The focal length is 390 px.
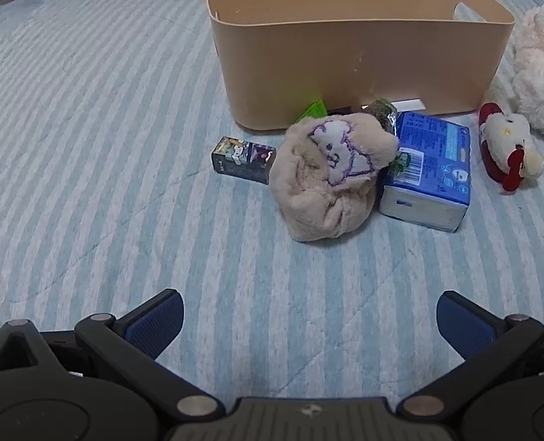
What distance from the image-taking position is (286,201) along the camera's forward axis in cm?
24.5

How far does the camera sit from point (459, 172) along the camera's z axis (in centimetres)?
26.0

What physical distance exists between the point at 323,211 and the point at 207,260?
0.09m

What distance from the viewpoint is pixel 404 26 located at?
0.26 metres

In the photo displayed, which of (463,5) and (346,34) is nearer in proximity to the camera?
(346,34)

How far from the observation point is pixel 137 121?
370 millimetres

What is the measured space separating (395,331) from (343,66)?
0.666ft

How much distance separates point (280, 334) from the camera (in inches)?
9.17

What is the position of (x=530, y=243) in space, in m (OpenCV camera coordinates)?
(0.202, 0.021, 0.254)

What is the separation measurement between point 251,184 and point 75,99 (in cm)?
26.6

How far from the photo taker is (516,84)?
1.067 feet

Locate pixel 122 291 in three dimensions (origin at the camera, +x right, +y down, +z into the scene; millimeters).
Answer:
(-107, 51, 256)

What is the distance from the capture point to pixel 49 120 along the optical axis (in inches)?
15.11

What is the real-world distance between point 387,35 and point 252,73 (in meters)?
0.11

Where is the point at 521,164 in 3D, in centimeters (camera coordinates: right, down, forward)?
(20.6, -4.5, 26.9)

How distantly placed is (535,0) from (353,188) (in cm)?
72.7

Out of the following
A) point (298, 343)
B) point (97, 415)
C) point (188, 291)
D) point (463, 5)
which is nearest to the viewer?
point (97, 415)

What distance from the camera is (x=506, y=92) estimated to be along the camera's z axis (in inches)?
14.62

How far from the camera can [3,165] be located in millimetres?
347

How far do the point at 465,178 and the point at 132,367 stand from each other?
25.9cm

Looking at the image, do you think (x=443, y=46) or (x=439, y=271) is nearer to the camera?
(x=439, y=271)

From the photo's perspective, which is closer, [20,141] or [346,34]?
[346,34]

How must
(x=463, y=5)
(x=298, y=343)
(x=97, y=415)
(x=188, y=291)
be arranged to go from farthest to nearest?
(x=463, y=5)
(x=188, y=291)
(x=298, y=343)
(x=97, y=415)
